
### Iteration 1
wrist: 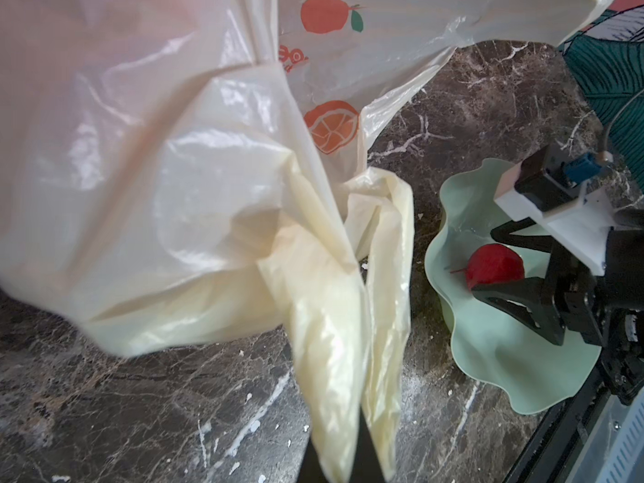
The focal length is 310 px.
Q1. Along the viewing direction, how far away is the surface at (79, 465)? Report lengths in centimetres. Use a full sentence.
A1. Seen from the camera, the surface at (79, 465) lies at a depth of 21.0 cm.

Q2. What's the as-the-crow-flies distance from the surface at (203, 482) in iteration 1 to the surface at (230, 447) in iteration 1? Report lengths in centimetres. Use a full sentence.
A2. The surface at (203, 482) in iteration 1 and the surface at (230, 447) in iteration 1 are 2.5 cm apart.


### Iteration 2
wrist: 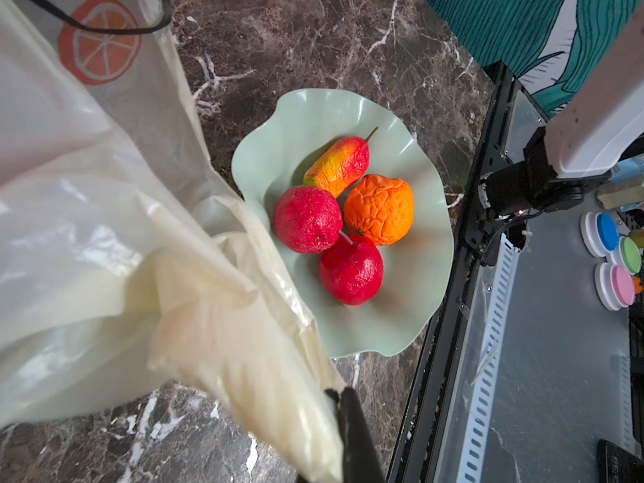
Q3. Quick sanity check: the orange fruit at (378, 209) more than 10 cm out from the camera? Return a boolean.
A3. True

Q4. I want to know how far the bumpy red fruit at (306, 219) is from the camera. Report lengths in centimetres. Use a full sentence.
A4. The range from the camera to the bumpy red fruit at (306, 219) is 24.6 cm.


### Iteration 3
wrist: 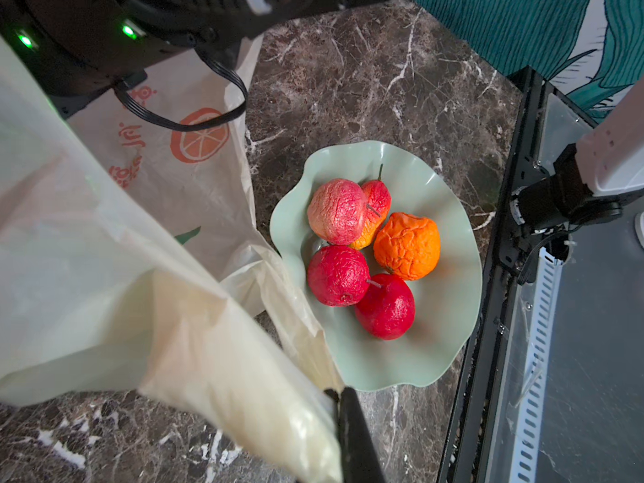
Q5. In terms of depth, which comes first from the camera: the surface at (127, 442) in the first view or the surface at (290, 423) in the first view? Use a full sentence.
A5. In the comparison between the surface at (127, 442) in the first view and the surface at (290, 423) in the first view, the closer to the camera is the surface at (127, 442) in the first view.

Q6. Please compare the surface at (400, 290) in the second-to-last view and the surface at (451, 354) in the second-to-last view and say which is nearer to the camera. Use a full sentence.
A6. Comparing the surface at (400, 290) in the second-to-last view and the surface at (451, 354) in the second-to-last view, the smaller distance from the camera belongs to the surface at (400, 290) in the second-to-last view.

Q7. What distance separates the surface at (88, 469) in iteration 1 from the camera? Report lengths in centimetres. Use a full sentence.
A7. The distance between the camera and the surface at (88, 469) in iteration 1 comes out to 21.1 cm.

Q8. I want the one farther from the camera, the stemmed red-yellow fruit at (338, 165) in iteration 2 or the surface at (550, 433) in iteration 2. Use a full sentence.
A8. Comparing the surface at (550, 433) in iteration 2 and the stemmed red-yellow fruit at (338, 165) in iteration 2, the more distant object is the surface at (550, 433) in iteration 2.

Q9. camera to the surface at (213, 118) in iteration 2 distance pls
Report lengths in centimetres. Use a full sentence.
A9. The camera is separated from the surface at (213, 118) in iteration 2 by 28.8 cm.

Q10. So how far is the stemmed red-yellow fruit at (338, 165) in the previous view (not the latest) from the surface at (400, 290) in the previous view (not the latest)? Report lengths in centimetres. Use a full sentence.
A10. Measured in 3D, the distance from the stemmed red-yellow fruit at (338, 165) in the previous view (not the latest) to the surface at (400, 290) in the previous view (not the latest) is 13.0 cm.

